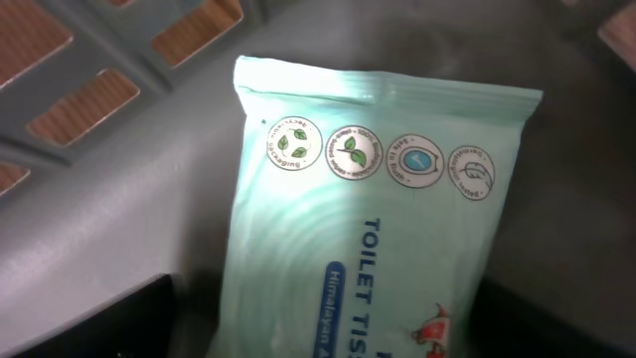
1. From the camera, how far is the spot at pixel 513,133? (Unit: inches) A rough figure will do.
Approx. 4 inches.
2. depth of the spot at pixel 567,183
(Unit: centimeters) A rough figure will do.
Approx. 10 centimeters.
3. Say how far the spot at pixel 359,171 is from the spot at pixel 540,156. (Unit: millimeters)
Approx. 62 millimeters.
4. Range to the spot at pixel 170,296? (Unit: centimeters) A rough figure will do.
Approx. 9 centimeters.
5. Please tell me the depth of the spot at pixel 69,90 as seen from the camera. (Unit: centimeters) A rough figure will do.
Approx. 9 centimeters.
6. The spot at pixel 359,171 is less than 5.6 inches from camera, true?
Yes.
